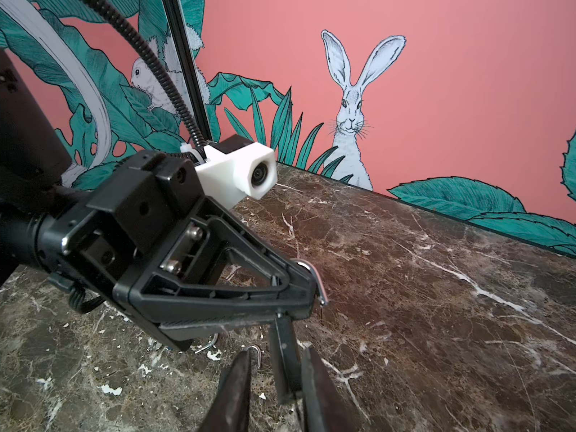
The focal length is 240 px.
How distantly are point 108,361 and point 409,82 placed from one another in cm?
66.4

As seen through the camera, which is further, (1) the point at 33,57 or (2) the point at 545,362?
(1) the point at 33,57

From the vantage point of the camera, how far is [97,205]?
3.87 inches

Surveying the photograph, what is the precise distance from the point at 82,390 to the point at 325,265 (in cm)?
39.1

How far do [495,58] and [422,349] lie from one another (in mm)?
426

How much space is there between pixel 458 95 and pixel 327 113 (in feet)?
0.834

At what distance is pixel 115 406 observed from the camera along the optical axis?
28.7 cm

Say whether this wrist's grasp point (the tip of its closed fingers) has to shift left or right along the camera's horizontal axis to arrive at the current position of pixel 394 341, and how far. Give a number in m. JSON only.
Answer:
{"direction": "right", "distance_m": 0.151}

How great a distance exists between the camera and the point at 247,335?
13.69 inches

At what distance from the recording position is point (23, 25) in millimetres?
469

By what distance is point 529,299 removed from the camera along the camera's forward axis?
0.375 m

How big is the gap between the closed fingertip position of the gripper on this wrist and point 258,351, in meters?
0.270

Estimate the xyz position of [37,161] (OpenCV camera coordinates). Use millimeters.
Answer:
(-136, -28, 124)

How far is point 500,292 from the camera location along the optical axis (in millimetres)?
386

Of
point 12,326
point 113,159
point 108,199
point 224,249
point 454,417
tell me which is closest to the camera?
point 108,199

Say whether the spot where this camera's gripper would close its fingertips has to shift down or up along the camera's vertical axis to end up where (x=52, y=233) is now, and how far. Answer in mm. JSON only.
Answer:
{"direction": "up", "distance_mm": 47}

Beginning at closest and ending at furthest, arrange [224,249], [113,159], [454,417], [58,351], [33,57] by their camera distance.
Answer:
1. [224,249]
2. [454,417]
3. [58,351]
4. [33,57]
5. [113,159]

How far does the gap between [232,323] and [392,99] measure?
52.8 cm

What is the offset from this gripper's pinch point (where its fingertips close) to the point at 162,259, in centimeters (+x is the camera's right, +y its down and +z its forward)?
(-5.4, -3.4, 2.0)

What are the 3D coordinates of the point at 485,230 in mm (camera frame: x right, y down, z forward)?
(373, 26, 481)

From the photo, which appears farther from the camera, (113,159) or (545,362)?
(113,159)

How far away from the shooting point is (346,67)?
0.525 meters

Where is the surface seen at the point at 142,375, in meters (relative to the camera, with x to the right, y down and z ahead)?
(-0.198, 0.203, 0.312)

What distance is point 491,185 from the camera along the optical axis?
480 millimetres

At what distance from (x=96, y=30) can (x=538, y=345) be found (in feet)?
3.265

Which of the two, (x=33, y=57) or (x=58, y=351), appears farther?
(x=33, y=57)

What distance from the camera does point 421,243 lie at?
0.464 meters
